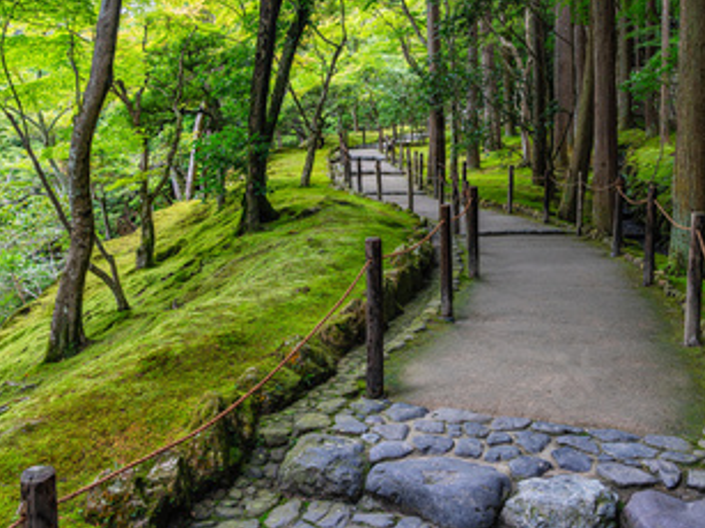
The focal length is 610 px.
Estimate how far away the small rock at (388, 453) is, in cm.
402.7
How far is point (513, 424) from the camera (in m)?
4.316
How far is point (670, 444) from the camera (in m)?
3.942
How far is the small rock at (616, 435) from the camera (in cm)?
408.2
